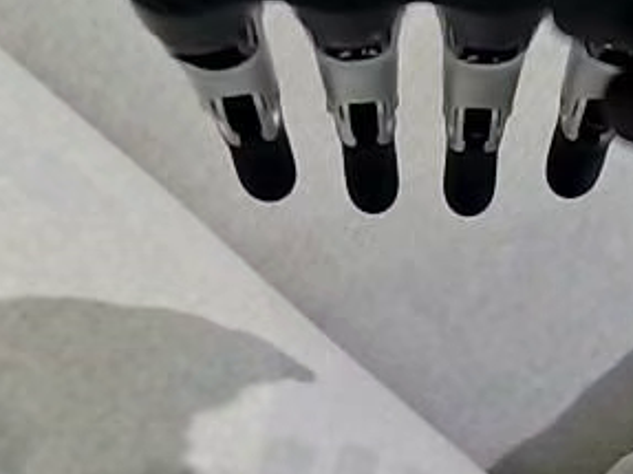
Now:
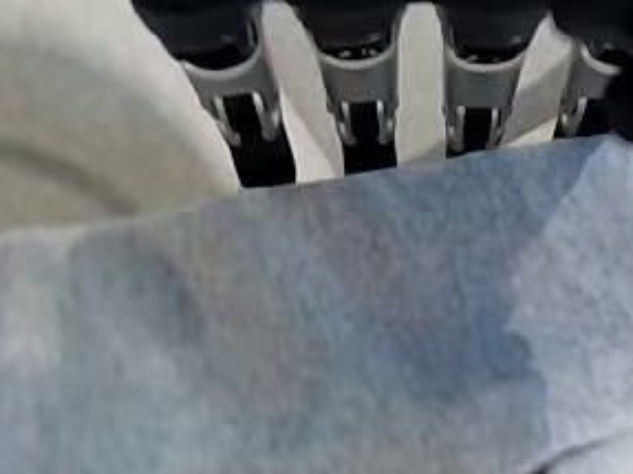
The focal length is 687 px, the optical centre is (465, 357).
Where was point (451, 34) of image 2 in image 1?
on the gripper
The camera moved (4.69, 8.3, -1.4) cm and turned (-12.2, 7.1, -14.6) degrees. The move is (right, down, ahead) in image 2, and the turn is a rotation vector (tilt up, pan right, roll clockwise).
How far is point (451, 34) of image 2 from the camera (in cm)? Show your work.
Match in image 1: it moves with the camera, so can't triangulate
Depth ≈ 12.0 cm
